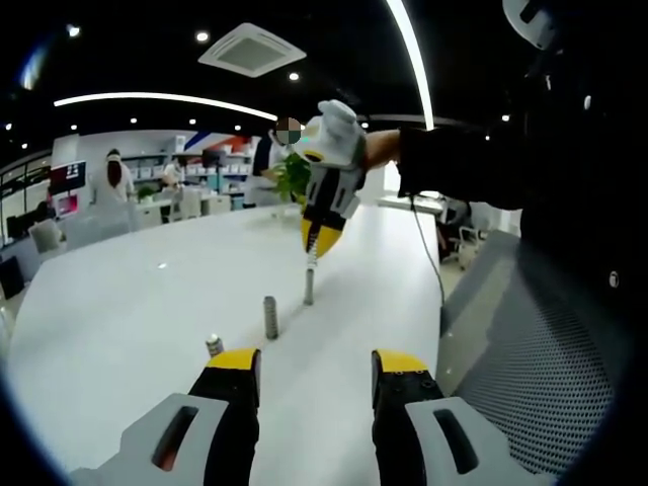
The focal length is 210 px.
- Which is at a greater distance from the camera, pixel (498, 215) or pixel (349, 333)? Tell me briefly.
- When pixel (498, 215) and pixel (349, 333) are compared by camera distance, the farther is pixel (498, 215).
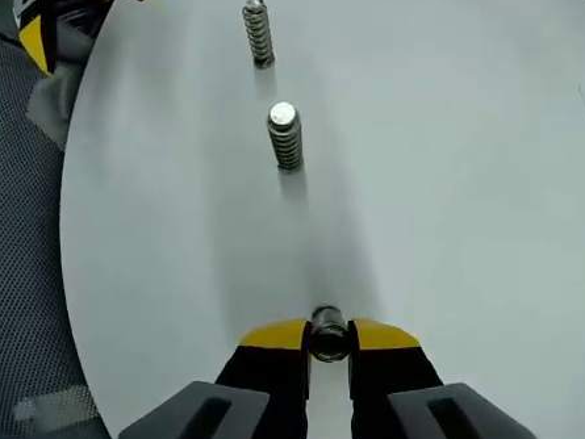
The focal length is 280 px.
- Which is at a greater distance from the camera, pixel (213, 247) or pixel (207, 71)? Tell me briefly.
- When pixel (213, 247) and pixel (207, 71) are compared by camera distance, the farther is pixel (207, 71).
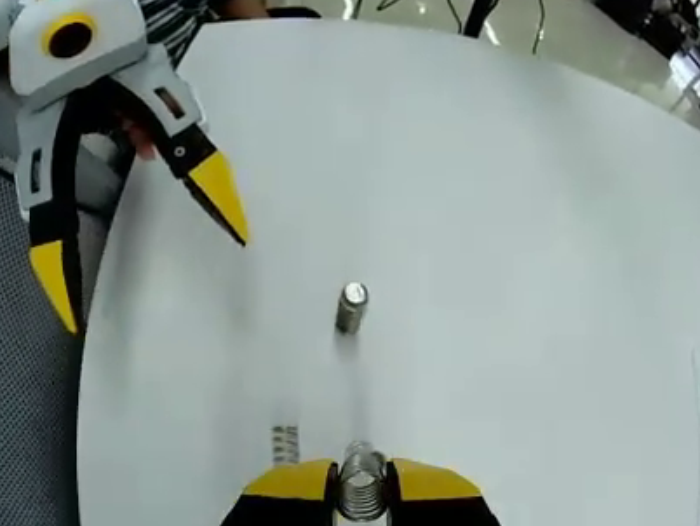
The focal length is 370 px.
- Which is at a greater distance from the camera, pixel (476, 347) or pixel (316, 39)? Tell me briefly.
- When pixel (476, 347) and pixel (316, 39) are compared by camera distance, the farther is pixel (316, 39).
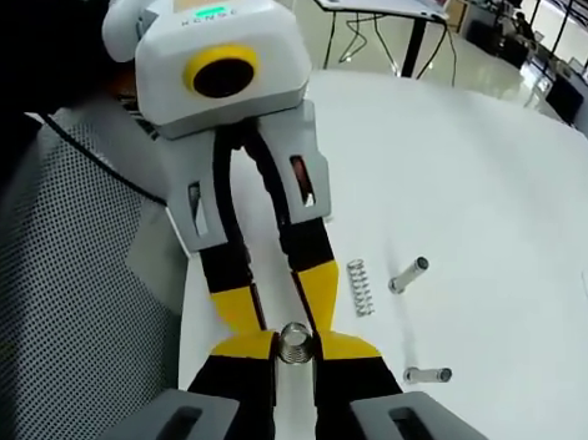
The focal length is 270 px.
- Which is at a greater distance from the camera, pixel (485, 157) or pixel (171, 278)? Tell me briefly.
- When pixel (485, 157) and pixel (171, 278) are compared by camera distance, the farther is pixel (485, 157).
